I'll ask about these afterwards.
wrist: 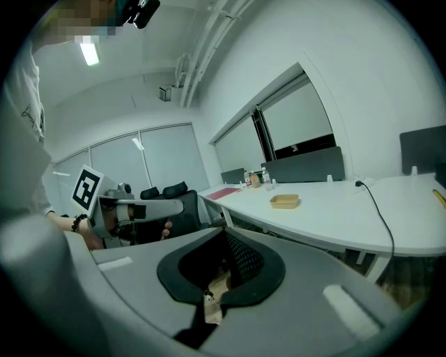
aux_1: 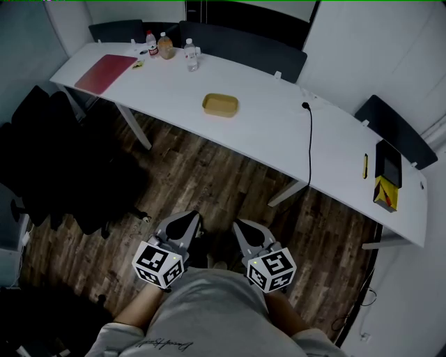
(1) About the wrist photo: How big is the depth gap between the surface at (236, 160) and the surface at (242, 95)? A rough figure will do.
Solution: Roughly 0.8 meters
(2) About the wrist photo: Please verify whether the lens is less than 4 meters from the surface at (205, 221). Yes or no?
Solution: Yes
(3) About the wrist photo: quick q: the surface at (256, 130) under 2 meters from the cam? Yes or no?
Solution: Yes
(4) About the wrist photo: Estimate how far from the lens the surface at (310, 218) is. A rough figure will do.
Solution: Roughly 0.4 meters
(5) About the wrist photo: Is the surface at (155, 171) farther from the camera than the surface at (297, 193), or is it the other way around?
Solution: The surface at (155, 171)
